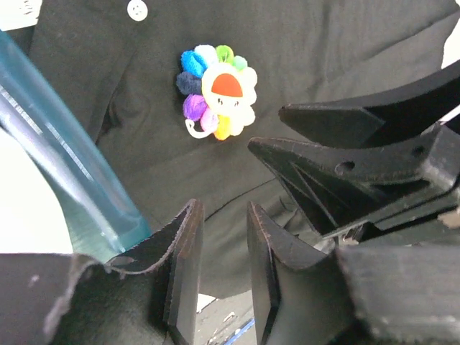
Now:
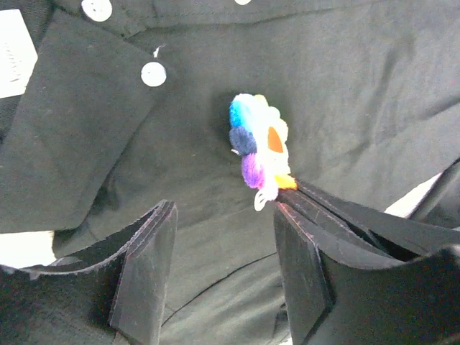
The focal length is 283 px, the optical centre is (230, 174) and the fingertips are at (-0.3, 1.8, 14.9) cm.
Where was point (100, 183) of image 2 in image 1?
[106, 106]
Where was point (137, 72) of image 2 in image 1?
[124, 7]
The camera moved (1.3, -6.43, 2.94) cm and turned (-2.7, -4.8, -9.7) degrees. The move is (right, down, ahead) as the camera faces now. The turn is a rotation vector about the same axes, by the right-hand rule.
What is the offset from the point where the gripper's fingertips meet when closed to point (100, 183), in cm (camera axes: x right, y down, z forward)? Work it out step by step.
Match in image 1: (106, 106)
Lens distortion: small
Without the rotation = (106, 106) rotated by (2.7, 4.8, 9.7) degrees = (146, 76)
Parallax in y = 76 - 183 = -107 px
Pixels from centre = 76 - 174 = -98 px
Depth = (focal length × move down - pixels from centre × move ahead) / parallax = (283 × (-6.43) - (-98) × 2.94) / (-107) = (-1819.69 - (-288.12)) / (-107) = -1531.57 / (-107) = 14.3 cm
Right of the camera = (x - centre x) × depth / focal length = (100 - 230) × 14.3 / 283 = -6.6 cm
Down from the camera = (y - centre y) × depth / focal length = (183 - 174) × 14.3 / 283 = 0.5 cm
Offset = (right, down, depth) - fingertips = (-6.6, 0.5, 14.3) - (-0.3, 1.8, 14.9) = (-6.3, -1.3, -0.6) cm
Would closing now pinch that exact spot? no
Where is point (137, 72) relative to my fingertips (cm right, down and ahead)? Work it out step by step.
Match in image 1: (124, 7)
Lens distortion: small
Without the rotation = (124, 7) rotated by (2.7, 4.8, 9.7) degrees = (178, -21)
Parallax in y = -21 - 72 = -93 px
Pixels from centre = -21 - 174 = -195 px
Depth = (focal length × move down - pixels from centre × move ahead) / parallax = (283 × (-6.43) - (-195) × 2.94) / (-93) = (-1819.69 - (-573.3)) / (-93) = -1246.39 / (-93) = 13.4 cm
Right of the camera = (x - centre x) × depth / focal length = (137 - 230) × 13.4 / 283 = -4.4 cm
Down from the camera = (y - centre y) × depth / focal length = (72 - 174) × 13.4 / 283 = -4.8 cm
Offset = (right, down, depth) - fingertips = (-4.4, -4.8, 13.4) - (-0.3, 1.8, 14.9) = (-4.1, -6.6, -1.5) cm
Would closing now pinch that exact spot? no
